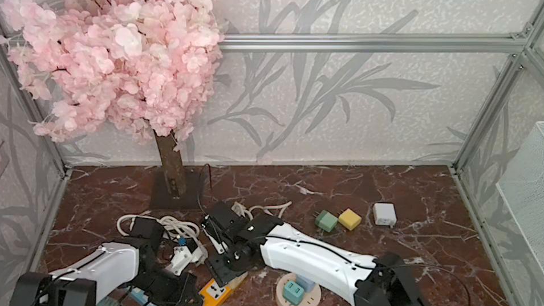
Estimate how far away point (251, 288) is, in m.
0.97
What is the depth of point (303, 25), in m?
0.95
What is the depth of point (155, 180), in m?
1.19
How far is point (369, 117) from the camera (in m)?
1.16
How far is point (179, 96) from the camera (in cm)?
77.9
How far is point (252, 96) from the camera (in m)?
1.10
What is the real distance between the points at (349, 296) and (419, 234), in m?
0.58
